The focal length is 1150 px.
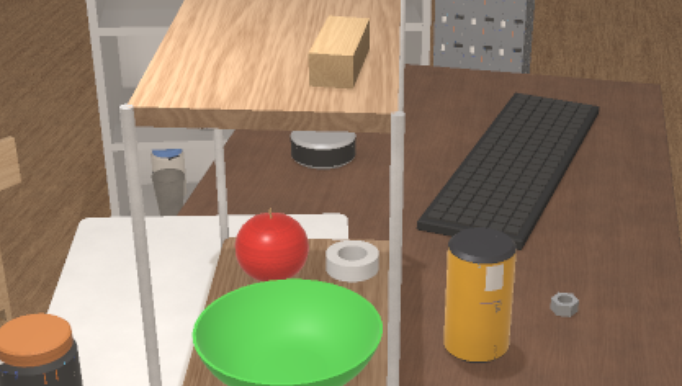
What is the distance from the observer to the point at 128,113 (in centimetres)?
84.5

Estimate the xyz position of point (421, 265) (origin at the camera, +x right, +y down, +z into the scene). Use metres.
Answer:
(0.090, 0.082, 1.296)

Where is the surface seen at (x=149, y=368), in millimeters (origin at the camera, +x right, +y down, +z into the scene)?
(-153, 142, 949)

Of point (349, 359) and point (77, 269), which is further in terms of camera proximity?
point (77, 269)

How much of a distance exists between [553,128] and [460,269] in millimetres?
563

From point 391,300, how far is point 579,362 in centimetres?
30.7

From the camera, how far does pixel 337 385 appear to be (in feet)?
3.343

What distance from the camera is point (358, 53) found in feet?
2.943

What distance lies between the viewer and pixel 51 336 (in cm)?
100.2

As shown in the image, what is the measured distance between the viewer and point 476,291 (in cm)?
108.6

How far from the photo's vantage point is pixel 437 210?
137.8 cm

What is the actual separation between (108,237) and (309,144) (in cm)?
29.1

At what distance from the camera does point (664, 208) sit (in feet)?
4.640

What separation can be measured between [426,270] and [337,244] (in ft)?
0.342

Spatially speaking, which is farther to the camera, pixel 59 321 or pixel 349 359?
pixel 349 359

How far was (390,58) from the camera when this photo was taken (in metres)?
0.938

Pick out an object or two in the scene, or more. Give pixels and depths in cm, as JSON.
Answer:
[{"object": "bowl", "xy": [287, 339], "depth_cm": 113.2}, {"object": "can", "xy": [480, 295], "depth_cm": 108.7}, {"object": "keyboard", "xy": [512, 169], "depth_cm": 147.6}]
